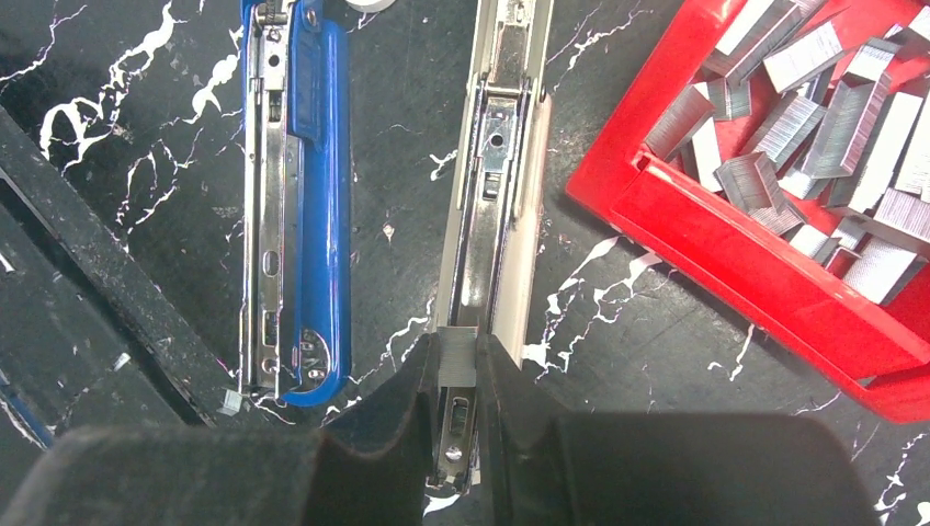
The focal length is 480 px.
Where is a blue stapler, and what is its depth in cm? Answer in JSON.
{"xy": [295, 361], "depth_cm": 17.5}
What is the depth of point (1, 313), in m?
0.228
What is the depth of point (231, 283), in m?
0.204
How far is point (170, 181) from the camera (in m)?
0.204
